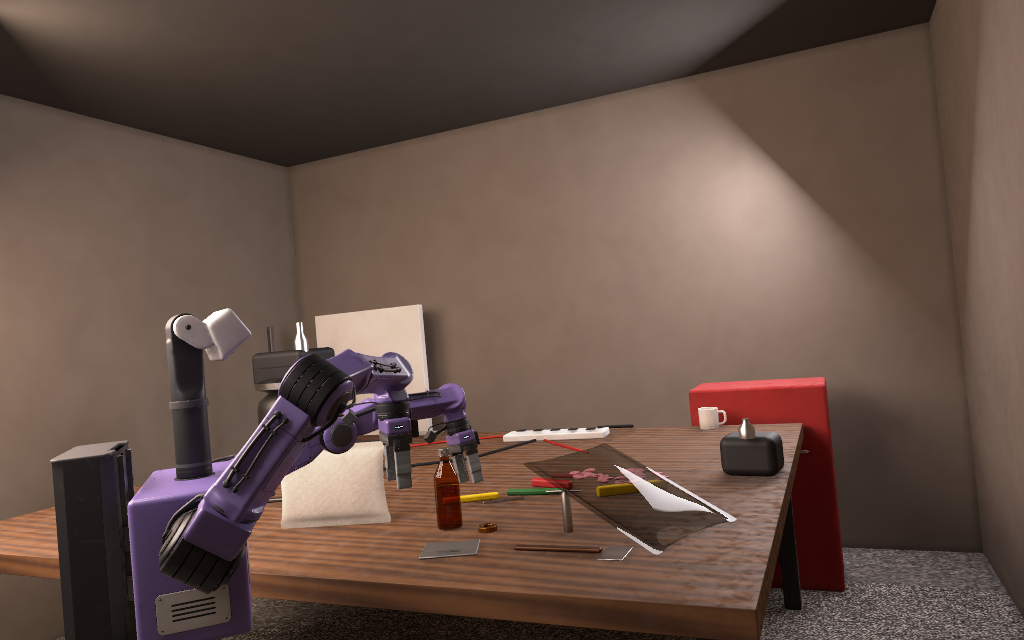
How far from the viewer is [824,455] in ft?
10.666

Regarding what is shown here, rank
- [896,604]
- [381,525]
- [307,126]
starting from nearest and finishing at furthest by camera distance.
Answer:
[381,525] → [896,604] → [307,126]

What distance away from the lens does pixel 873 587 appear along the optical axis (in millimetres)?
3264

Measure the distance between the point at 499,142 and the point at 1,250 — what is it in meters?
2.787

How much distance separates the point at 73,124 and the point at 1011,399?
180.81 inches

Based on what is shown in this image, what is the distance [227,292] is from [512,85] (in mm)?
2308

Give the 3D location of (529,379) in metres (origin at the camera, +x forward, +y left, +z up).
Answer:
(4.570, -0.112, -0.382)

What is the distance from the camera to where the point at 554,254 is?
4.486m

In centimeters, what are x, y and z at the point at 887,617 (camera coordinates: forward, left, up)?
(294.2, -155.1, -122.8)

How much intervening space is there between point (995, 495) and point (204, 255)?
4.498m

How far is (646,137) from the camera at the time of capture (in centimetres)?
423.4

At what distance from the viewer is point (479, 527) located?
6.246 ft

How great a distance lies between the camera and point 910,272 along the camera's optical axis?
3684 millimetres

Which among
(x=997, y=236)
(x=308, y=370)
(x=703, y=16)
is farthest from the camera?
(x=703, y=16)

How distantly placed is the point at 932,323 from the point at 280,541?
330.8 centimetres

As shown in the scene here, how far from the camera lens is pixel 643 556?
1.592 meters

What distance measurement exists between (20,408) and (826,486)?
384.0cm

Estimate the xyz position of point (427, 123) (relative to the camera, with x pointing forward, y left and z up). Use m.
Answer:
(4.580, 0.543, 1.263)

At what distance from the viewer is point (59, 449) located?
142.16 inches

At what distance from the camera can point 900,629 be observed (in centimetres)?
282.4

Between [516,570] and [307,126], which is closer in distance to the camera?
[516,570]

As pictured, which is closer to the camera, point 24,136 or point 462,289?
point 24,136

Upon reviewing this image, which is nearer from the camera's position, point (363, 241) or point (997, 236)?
point (997, 236)
